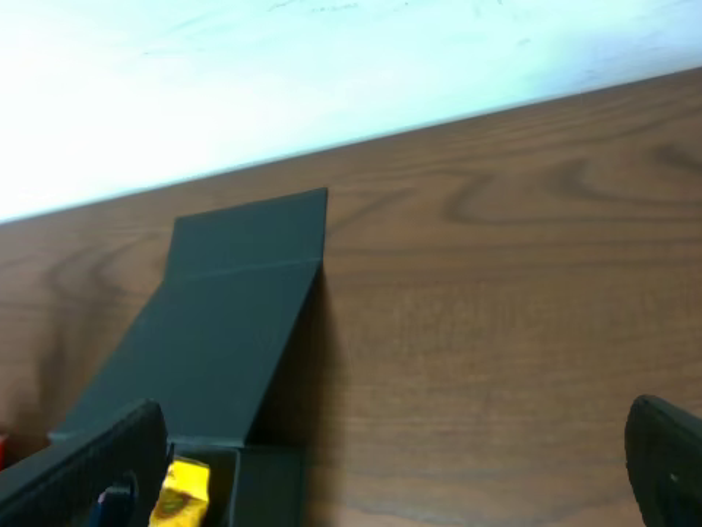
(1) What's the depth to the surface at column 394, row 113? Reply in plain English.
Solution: Looking through the camera, the surface at column 394, row 113 is about 46.6 centimetres away.
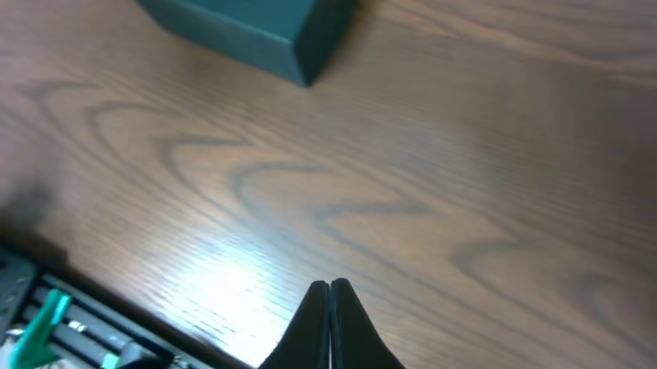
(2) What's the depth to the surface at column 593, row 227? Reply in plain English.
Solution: Looking through the camera, the surface at column 593, row 227 is about 28.6 centimetres away.
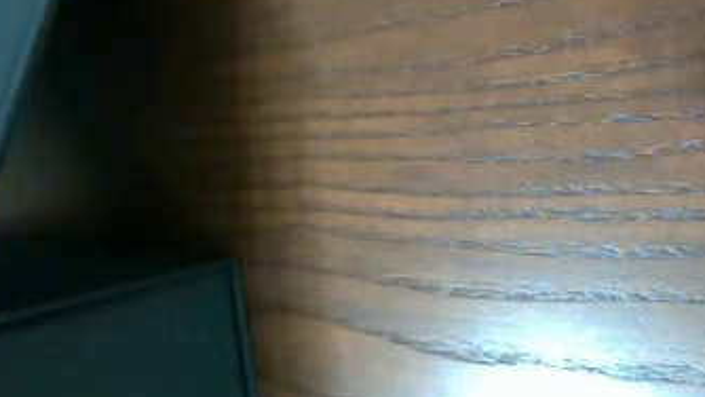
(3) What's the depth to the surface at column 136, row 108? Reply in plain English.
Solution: Looking through the camera, the surface at column 136, row 108 is about 23.2 centimetres away.
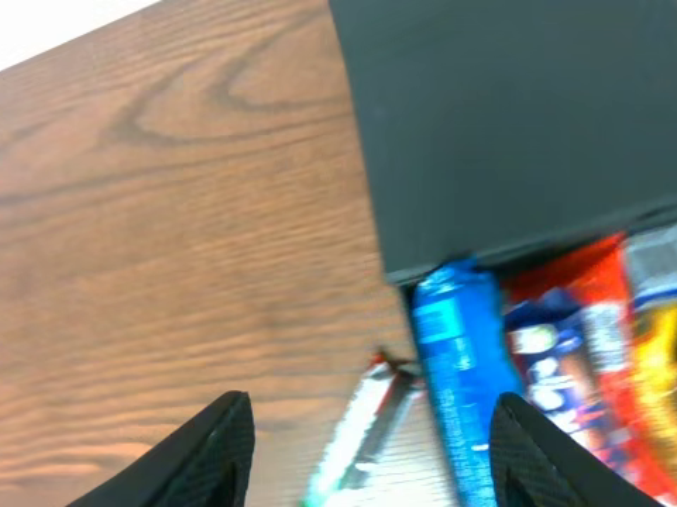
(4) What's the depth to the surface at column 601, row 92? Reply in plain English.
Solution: Looking through the camera, the surface at column 601, row 92 is about 22.8 centimetres away.
